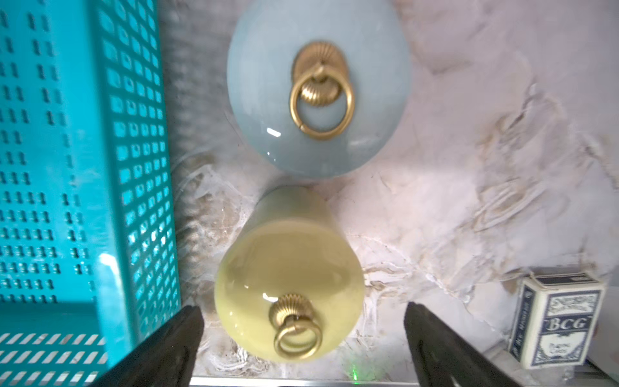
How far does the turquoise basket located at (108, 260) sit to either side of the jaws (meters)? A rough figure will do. 0.09 to the left
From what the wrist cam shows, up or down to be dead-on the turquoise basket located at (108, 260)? up
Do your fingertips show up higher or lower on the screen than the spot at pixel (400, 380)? higher
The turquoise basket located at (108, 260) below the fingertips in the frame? no
